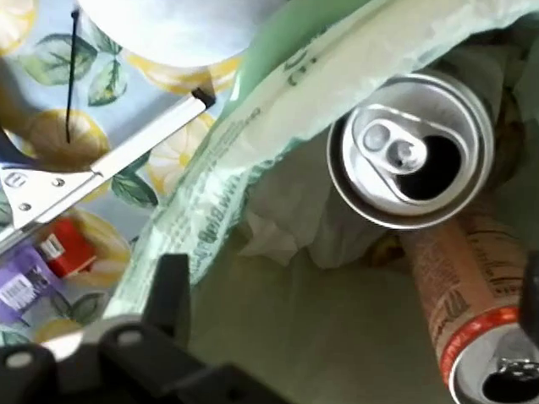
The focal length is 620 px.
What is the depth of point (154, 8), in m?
0.383
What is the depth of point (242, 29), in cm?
38.1
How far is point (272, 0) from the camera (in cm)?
37.0
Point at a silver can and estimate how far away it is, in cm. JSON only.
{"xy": [413, 139], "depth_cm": 20.6}
